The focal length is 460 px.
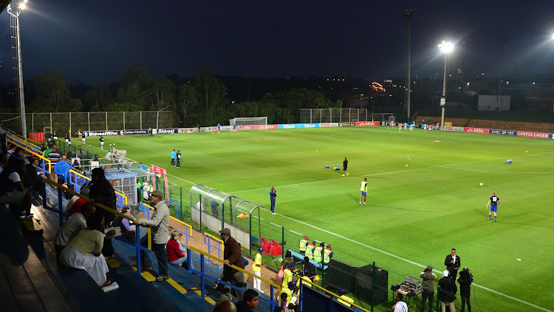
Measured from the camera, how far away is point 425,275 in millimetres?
13086

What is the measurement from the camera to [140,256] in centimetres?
928

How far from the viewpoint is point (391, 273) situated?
626 inches

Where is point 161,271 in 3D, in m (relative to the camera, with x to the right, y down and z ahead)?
(-2.29, 2.29, 9.05)

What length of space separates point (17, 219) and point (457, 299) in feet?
40.4

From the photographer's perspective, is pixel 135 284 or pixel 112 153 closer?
pixel 135 284

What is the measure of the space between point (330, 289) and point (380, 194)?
16.9 m

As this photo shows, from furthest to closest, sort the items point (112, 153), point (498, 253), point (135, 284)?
point (112, 153), point (498, 253), point (135, 284)

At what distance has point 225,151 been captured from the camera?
160 feet

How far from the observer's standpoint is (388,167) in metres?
38.4

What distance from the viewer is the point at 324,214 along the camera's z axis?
2342cm

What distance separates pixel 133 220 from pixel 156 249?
4.29ft

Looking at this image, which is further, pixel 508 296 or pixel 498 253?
pixel 498 253

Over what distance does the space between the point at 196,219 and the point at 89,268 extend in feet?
50.4

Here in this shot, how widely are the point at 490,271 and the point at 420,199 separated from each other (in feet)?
35.2

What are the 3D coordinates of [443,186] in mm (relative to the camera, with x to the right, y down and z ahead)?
(11121, 2047, 30500)

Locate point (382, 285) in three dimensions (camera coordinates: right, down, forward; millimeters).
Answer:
(3198, 3888, 13781)

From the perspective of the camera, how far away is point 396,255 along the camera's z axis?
17578mm

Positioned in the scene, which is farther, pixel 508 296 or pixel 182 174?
pixel 182 174

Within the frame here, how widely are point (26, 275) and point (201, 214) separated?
1498cm

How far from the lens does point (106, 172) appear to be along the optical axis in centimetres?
2373

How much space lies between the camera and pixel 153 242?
356 inches

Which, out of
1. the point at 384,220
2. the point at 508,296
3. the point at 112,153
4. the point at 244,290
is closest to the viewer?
the point at 244,290
